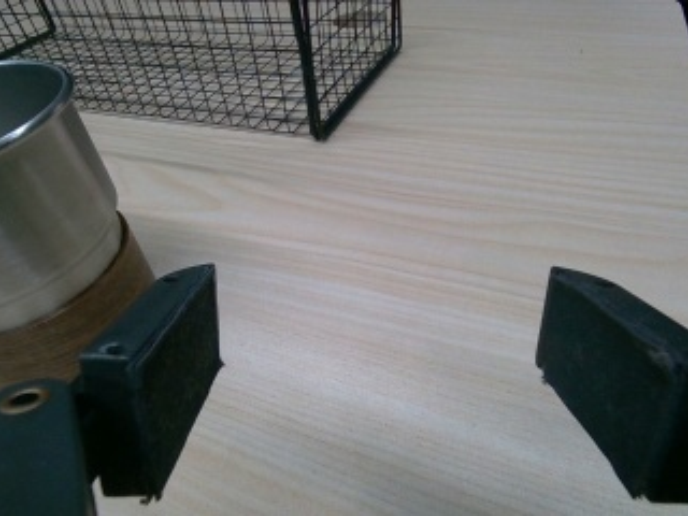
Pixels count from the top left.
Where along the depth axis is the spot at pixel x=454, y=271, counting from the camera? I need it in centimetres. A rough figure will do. 18 centimetres
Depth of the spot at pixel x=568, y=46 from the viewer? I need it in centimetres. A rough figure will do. 33 centimetres
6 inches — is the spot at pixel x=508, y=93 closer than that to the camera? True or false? false
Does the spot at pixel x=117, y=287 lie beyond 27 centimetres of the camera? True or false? false
